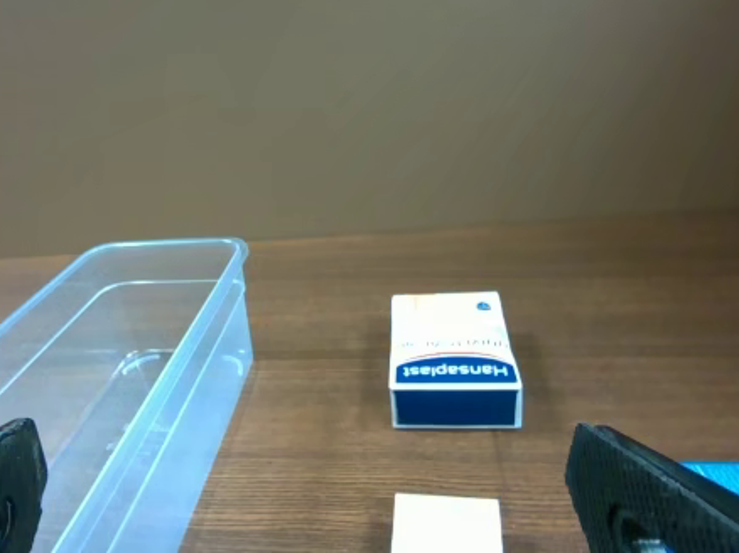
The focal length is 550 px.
### What's the approach-axis offset to the box located at x=454, y=375 from the fingertips? Roughly is fine. Tell me briefly.
Approx. 0.20 m.

### left/right distance from the fingertips to the box located at x=454, y=375
Roughly is fine. Answer in a sentence.
I'd say 0.08 m to the right.

